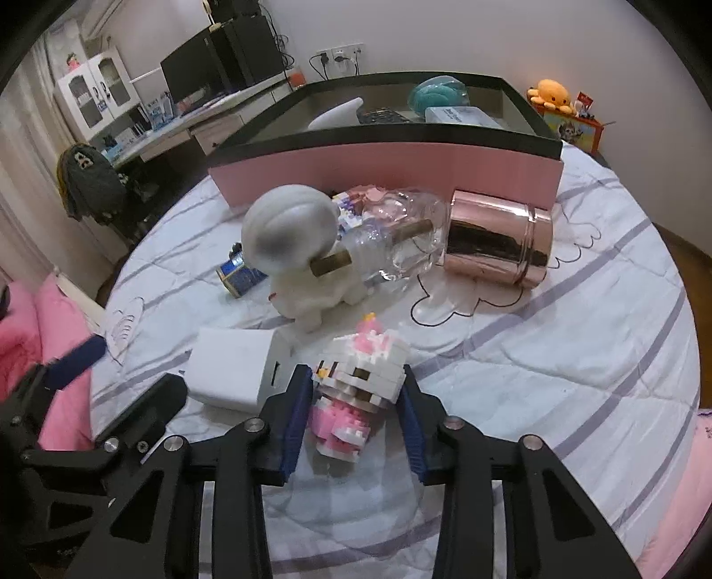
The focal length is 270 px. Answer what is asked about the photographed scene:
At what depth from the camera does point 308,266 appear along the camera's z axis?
0.398 ft

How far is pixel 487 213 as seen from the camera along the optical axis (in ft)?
0.36

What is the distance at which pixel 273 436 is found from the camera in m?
0.07

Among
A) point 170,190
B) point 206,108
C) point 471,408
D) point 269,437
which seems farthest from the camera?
point 170,190

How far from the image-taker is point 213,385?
11.5cm

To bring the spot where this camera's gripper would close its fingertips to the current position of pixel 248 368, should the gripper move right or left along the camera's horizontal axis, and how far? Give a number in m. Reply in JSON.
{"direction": "left", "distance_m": 0.048}

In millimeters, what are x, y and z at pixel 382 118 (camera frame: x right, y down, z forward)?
(34, -205, 249)

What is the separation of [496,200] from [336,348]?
0.10 metres

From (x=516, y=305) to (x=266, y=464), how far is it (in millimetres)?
130

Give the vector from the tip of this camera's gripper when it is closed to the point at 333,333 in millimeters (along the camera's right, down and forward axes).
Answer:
(-10, -22, 10)

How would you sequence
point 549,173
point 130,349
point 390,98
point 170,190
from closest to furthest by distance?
point 549,173 → point 130,349 → point 390,98 → point 170,190

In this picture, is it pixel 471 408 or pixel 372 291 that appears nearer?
pixel 471 408

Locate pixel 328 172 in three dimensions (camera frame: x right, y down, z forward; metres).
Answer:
(-0.016, -0.099, 0.187)

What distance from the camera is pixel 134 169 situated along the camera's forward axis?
114.3 cm

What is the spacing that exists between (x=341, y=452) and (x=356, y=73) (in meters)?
1.45

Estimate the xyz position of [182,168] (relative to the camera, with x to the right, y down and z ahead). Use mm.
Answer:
(-1456, -1182, 1827)

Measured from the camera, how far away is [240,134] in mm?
225

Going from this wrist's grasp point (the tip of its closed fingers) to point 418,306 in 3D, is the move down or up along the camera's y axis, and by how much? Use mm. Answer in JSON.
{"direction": "up", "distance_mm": 36}

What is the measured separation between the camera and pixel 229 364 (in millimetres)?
119

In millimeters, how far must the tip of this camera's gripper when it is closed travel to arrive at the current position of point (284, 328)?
48

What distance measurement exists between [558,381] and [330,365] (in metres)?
0.10

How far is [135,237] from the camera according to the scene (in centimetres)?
153.1

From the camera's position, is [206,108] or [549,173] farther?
[206,108]

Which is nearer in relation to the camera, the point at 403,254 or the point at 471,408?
the point at 471,408

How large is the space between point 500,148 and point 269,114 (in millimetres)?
261

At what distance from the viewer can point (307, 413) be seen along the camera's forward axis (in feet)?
0.33

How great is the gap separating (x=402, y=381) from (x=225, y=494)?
7.2 centimetres
